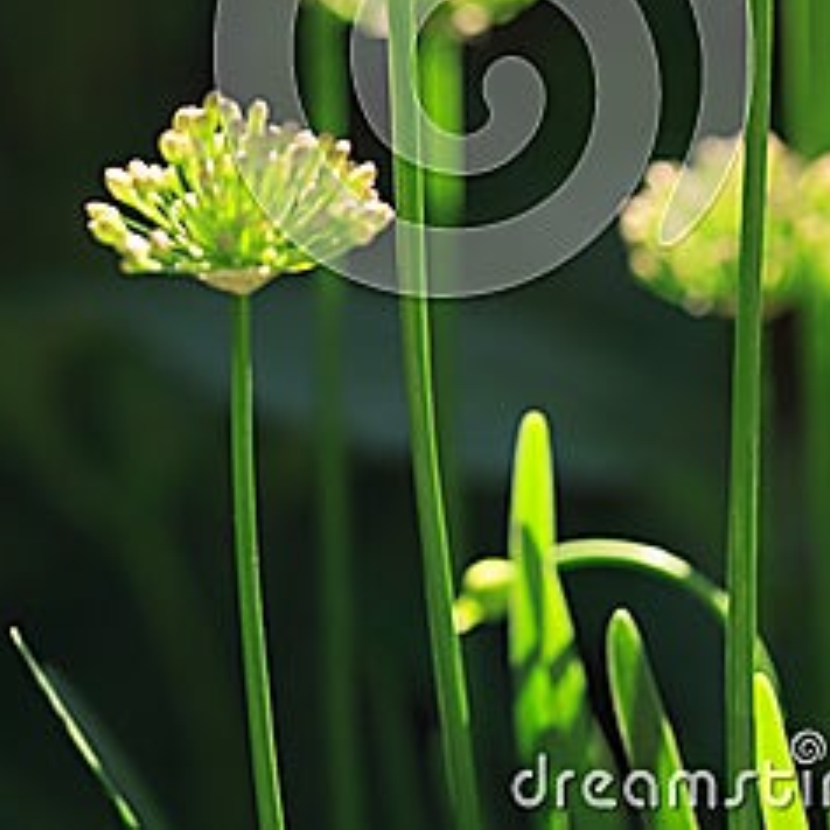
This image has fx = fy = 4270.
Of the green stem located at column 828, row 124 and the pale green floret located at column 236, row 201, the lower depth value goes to the pale green floret.
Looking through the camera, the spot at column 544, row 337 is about 971mm away.
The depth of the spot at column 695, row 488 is 906mm.
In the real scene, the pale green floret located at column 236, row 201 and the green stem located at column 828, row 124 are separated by 250mm, point to point.
